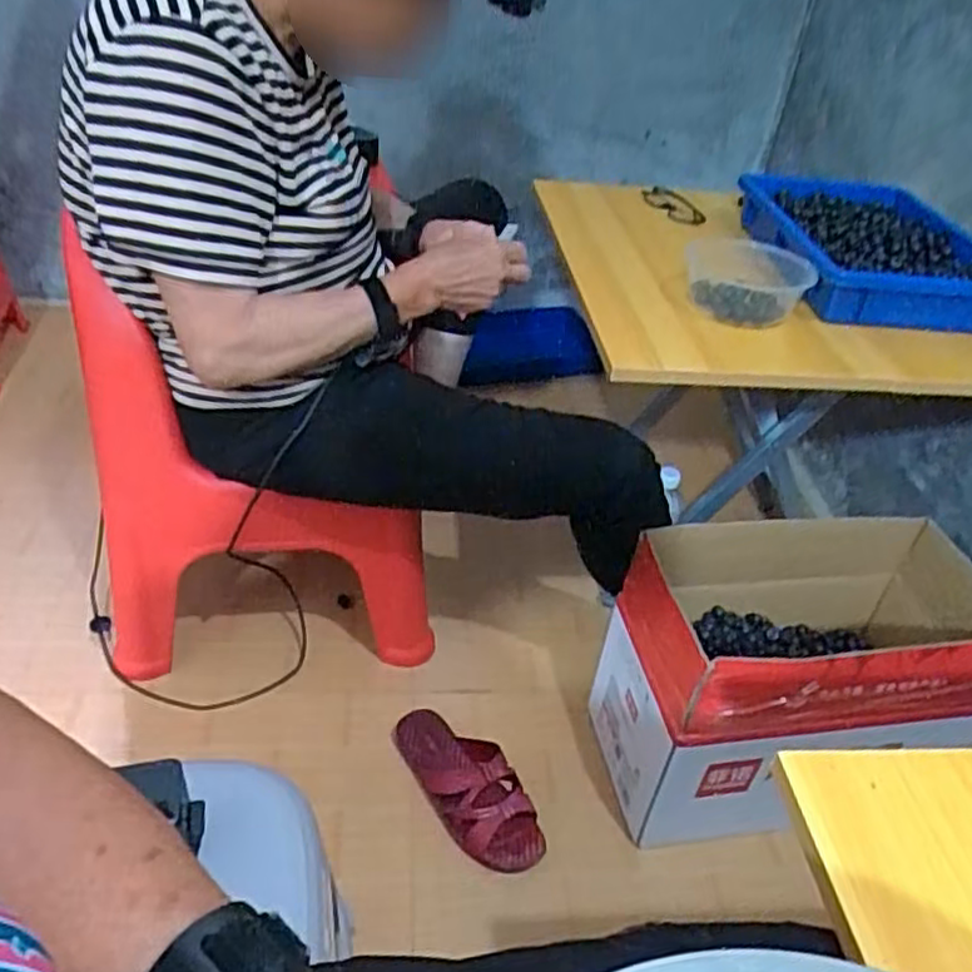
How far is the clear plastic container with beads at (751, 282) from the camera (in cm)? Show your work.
Edges: (686, 249), (817, 281)
Actual span parallel to the image plane ≈ 16.5 cm
Span in pixels = sqrt((817 - 686)^2 + (281 - 249)^2) = 135 px
Focal length ≈ 810 px
Depth = focal length * actual span / span in pixels = 810 * 16.5 / 135 = 99.0 cm
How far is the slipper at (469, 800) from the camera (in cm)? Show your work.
Edges: (420, 708), (522, 872)
Actual span parallel to the image plane ≈ 22.9 cm
Span in pixels = sqrt((522 - 420)^2 + (872 - 708)^2) = 193 px
Depth = focal length * actual span / span in pixels = 810 * 22.9 / 193 = 96.1 cm
